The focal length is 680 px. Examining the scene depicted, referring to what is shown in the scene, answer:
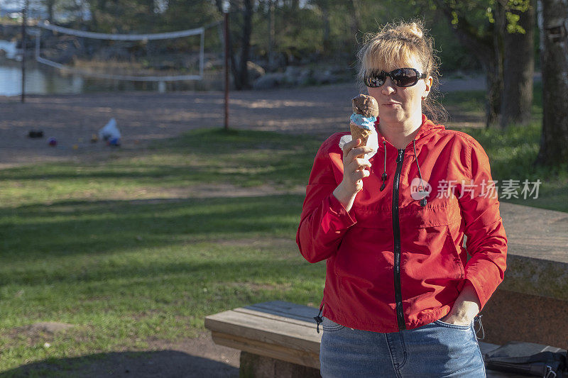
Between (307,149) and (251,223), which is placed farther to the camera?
(307,149)

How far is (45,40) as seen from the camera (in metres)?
50.3

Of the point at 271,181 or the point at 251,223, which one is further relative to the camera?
the point at 271,181

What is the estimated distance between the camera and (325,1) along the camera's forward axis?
121 ft

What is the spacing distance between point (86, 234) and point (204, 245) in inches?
55.3

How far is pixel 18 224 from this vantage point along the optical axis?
7.84 metres

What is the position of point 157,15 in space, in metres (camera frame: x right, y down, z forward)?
(-7.39, -10.20, 39.78)

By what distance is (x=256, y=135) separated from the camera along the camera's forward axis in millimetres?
16359

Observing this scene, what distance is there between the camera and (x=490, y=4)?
13.9 meters

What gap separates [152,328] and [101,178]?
6.45 m

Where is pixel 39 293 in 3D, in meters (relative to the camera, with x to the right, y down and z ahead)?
(-2.02, 0.86, 5.59)

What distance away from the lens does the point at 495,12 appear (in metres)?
14.1

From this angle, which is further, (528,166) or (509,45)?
(509,45)

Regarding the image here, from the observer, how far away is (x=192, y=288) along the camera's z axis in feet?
18.8

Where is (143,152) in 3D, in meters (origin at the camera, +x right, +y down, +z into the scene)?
(-2.84, -0.73, 13.69)

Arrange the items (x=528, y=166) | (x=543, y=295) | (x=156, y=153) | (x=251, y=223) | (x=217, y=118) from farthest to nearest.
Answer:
1. (x=217, y=118)
2. (x=156, y=153)
3. (x=528, y=166)
4. (x=251, y=223)
5. (x=543, y=295)

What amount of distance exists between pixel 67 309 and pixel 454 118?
1595cm

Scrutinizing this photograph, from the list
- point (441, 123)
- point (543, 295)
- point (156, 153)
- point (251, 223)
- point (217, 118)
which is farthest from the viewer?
point (217, 118)

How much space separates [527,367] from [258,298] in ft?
9.84

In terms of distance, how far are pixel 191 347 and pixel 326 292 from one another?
2.73 metres

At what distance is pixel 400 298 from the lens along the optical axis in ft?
6.47

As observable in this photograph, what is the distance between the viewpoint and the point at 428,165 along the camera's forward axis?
2.06m

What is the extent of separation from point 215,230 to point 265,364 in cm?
413
